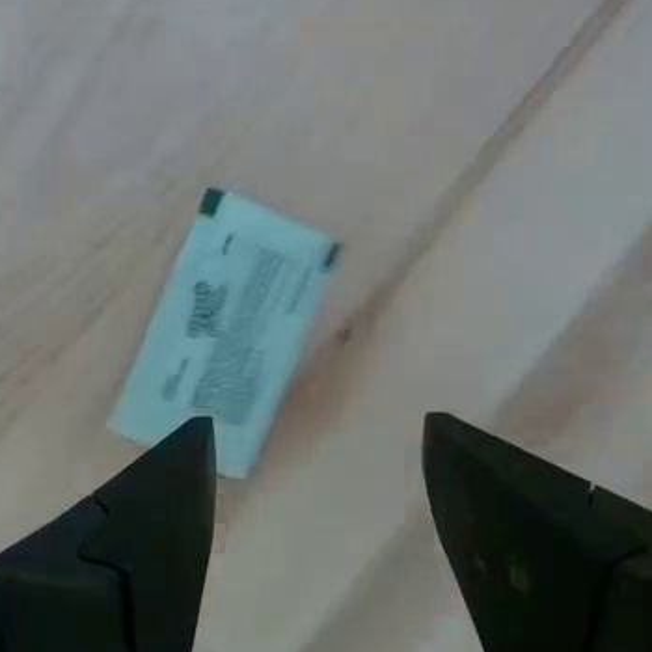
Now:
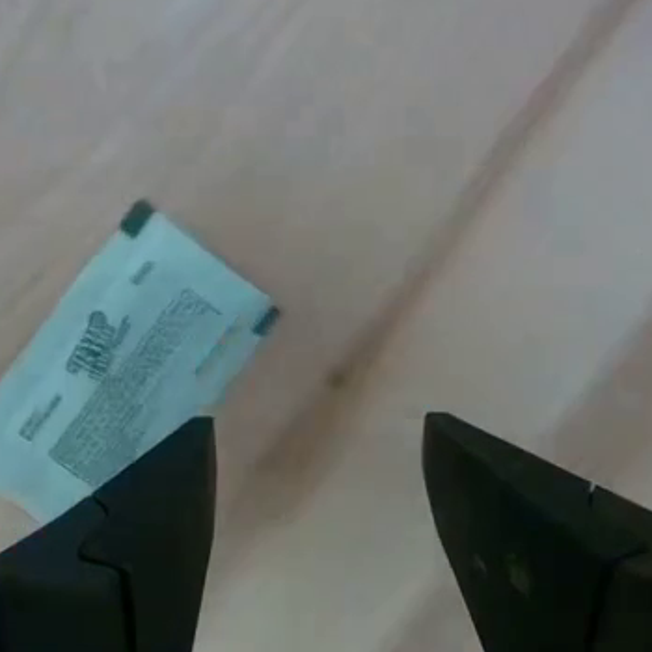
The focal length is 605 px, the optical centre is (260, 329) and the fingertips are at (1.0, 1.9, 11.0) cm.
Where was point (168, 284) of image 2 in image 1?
[249, 247]
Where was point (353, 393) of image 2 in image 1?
[366, 343]
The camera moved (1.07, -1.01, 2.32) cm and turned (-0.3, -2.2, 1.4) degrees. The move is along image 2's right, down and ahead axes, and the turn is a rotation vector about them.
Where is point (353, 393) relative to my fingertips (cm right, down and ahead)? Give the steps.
In image 1: (366, 343)
Lens distortion: small
With the camera's turn undone = (366, 343) rotated by (0.3, 2.2, -1.4) degrees = (390, 337)
Shift in y = 337 − 393 = -56 px
Pixels from centre = 337 − 329 = 8 px
Depth = (focal length × move down − pixels from centre × move ahead) ÷ shift = (605 × (-1.01) − 8 × 2.32) ÷ (-56) = (-611.05 − 18.56) ÷ (-56) = -629.61 ÷ (-56) = 11.2 cm
Right of the camera = (x − centre x) × depth ÷ focal length = (353 − 260) × 11.2 ÷ 605 = 1.7 cm
Down from the camera = (y − centre y) × depth ÷ focal length = (393 − 329) × 11.2 ÷ 605 = 1.2 cm
Offset = (right, down, depth) − fingertips = (1.7, 1.2, 11.2) − (1.0, 1.9, 11.0) = (0.7, -0.7, 0.2) cm
Between the fingers? yes
